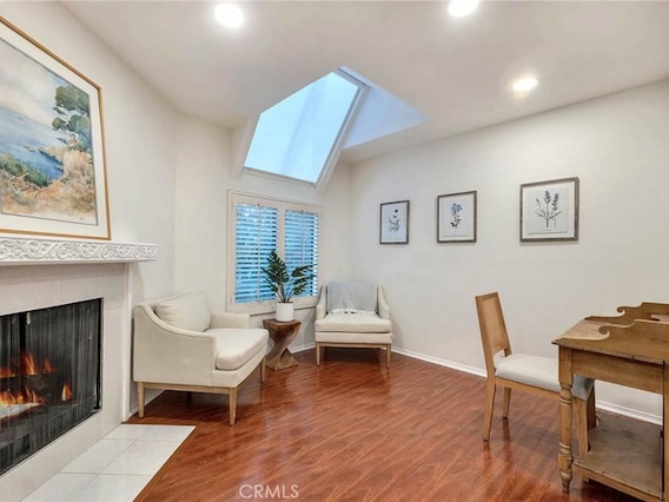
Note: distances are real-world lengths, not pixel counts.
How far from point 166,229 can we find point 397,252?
8.83 feet

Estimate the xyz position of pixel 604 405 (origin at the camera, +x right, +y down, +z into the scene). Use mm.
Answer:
(2187, 1255, 2616)

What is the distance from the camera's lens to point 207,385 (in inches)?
88.6

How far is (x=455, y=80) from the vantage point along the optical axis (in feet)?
8.22

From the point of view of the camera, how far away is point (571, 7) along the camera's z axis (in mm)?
1746

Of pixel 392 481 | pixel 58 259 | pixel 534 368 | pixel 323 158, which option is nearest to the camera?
pixel 58 259

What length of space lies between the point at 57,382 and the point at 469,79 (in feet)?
11.3

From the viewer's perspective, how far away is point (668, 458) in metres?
1.42

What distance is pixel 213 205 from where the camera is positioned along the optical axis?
10.8ft

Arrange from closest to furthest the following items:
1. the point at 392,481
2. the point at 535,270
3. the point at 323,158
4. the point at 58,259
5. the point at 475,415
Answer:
the point at 58,259, the point at 392,481, the point at 475,415, the point at 535,270, the point at 323,158

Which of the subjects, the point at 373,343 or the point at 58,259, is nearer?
the point at 58,259

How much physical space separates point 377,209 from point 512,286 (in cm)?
192

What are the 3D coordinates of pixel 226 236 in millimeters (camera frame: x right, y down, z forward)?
(-1182, -161, 3400)

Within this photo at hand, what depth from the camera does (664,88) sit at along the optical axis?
95.0 inches

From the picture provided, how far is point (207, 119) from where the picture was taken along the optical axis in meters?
3.20

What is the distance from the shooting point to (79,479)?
163 centimetres

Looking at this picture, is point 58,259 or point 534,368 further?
point 534,368

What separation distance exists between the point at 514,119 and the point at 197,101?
3031 mm

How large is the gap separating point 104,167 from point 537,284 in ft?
11.9

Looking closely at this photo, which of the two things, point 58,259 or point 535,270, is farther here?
point 535,270

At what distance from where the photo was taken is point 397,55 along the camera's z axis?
7.19 feet

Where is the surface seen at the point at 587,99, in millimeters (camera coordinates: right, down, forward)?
(2141, -1285, 2736)

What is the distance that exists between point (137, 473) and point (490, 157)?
12.6 feet
